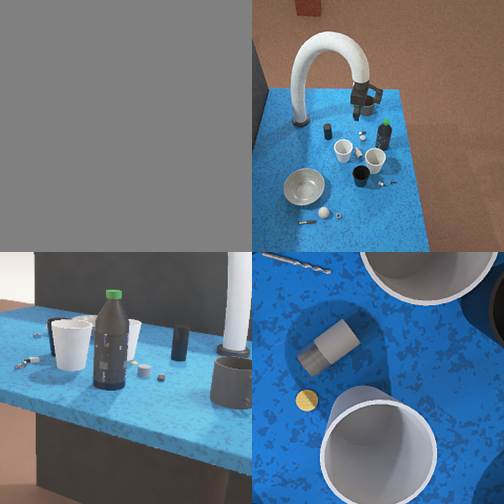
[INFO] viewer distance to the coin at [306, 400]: 38.7 centimetres
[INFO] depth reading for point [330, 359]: 36.0 centimetres
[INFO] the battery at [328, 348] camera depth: 35.6 centimetres
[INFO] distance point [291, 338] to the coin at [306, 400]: 5.7 centimetres
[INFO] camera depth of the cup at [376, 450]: 39.2 centimetres
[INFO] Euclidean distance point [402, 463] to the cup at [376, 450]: 4.0 centimetres
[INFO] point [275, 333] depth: 37.1 centimetres
